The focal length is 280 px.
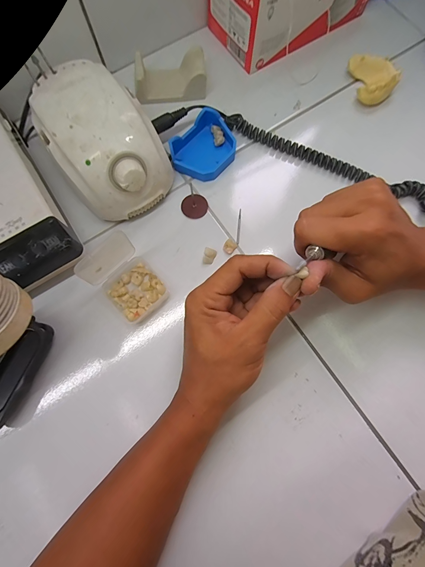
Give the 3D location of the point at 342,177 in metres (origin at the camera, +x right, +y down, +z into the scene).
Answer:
(0.156, -0.127, 0.339)

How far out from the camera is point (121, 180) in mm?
268

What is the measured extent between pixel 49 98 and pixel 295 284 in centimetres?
28.5

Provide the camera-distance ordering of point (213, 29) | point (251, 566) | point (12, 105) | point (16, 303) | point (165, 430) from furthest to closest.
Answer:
point (213, 29)
point (12, 105)
point (251, 566)
point (165, 430)
point (16, 303)

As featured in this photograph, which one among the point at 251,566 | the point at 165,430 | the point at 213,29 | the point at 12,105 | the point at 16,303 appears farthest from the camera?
the point at 213,29

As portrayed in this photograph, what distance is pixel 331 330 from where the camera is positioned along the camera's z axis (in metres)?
0.297

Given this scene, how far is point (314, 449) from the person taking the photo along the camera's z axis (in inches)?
10.91

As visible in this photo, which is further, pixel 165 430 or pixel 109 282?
pixel 109 282

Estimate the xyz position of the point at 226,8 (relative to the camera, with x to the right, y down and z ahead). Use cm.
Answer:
(1.7, -33.4, 34.2)

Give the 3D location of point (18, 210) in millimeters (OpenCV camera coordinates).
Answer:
(-176, -66, 255)

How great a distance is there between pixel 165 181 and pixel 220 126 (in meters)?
0.107

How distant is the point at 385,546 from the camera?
8.31 inches

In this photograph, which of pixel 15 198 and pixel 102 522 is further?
pixel 15 198

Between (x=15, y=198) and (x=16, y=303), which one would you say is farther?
(x=15, y=198)

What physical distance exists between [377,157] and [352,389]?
461 mm

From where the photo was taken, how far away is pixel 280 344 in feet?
0.968

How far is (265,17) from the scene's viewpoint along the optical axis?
31.6 cm

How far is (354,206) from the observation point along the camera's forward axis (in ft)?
0.726

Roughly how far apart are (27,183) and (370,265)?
310 millimetres

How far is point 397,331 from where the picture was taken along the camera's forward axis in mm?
292

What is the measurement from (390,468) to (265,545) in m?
0.139

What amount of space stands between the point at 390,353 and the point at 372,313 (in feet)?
0.145

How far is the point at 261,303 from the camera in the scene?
0.217m
